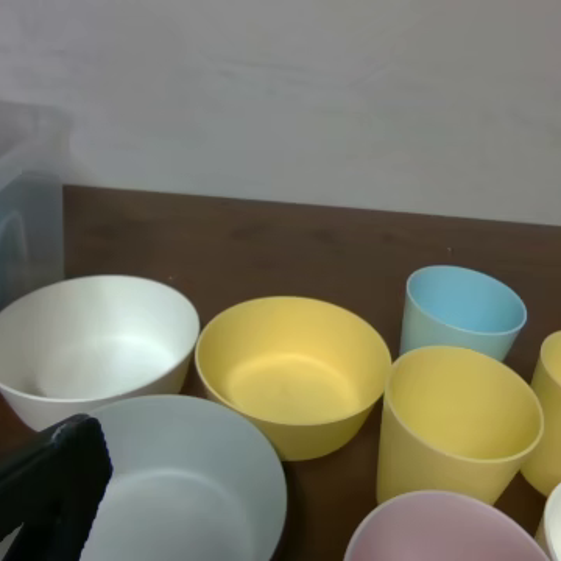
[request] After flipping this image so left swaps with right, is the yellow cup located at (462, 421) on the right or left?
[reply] Left.
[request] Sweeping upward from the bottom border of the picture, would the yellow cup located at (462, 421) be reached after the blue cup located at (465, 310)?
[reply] No.
